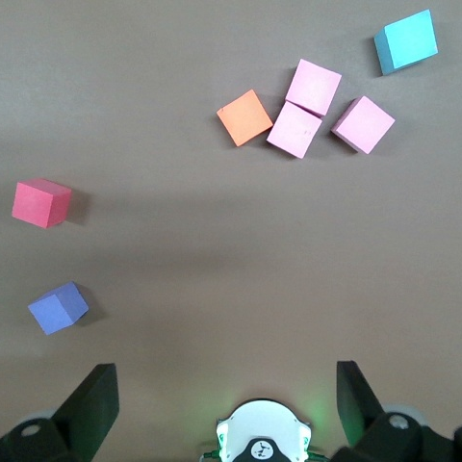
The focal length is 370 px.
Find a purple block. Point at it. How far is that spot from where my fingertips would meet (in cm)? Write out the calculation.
Where the fingertips would meet: at (228, 368), depth: about 16.4 cm
Purple block: at (313, 87), depth: about 52.6 cm
Forward = object depth - fingertip depth = 52.6 - 16.4 = 36.2 cm
Right of the fingertips: about 9.7 cm
Down from the fingertips: about -26.6 cm
Total distance = sqrt(forward^2 + right^2 + down^2) = sqrt(36.2^2 + 9.7^2 + (-26.6)^2) = 46.0 cm
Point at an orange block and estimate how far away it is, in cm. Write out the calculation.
Position in the image: (244, 117)
Opposite edges: (226, 129), (263, 107)
Span in the image = sqrt((263 - 226)^2 + (129 - 107)^2) = 43 px
Physical span: about 6.3 cm
Distance = focal length * physical span / span in the image = 370 * 6.3 / 43 = 54.2 cm
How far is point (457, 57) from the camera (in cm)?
55.6
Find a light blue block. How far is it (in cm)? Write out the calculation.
Position in the image: (405, 42)
Opposite edges: (398, 21), (414, 62)
Span in the image = sqrt((414 - 398)^2 + (62 - 21)^2) = 44 px
Physical span: about 5.8 cm
Distance = focal length * physical span / span in the image = 370 * 5.8 / 44 = 48.8 cm
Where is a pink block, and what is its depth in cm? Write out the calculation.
Position in the image: (364, 122)
Opposite edges: (345, 111), (380, 139)
Span in the image = sqrt((380 - 345)^2 + (139 - 111)^2) = 45 px
Physical span: about 6.6 cm
Distance = focal length * physical span / span in the image = 370 * 6.6 / 45 = 54.3 cm
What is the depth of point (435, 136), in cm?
58.7
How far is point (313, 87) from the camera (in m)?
0.53
